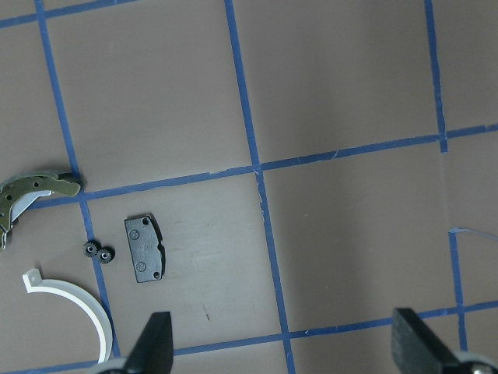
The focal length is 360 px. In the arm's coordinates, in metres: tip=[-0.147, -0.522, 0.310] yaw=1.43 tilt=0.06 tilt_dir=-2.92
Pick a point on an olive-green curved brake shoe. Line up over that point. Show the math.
Olive-green curved brake shoe: at (19, 191)
Where the gripper would land: (267, 216)
Error right in the image ≈ -0.322 m
Error up in the image ≈ 0.041 m
Image right, in the arm's axes = (cos(yaw), sin(yaw)) = (cos(1.43), sin(1.43)) = (0.140, 0.990)
Image up, in the arm's axes = (-sin(yaw), cos(yaw)) = (-0.990, 0.140)
Move = error right × image right + error up × image up = -0.322 × (0.140, 0.990) + 0.041 × (-0.990, 0.140) = (-0.086, -0.313) m
New position = tip + move = (-0.147, -0.522) + (-0.086, -0.313) = (-0.233, -0.835) m
Distance to move = √((-0.086)² + (-0.313)²) = 0.325 m
Lined up to begin with (within 0.02 m)? 0.325 ≥ 0.02, so no
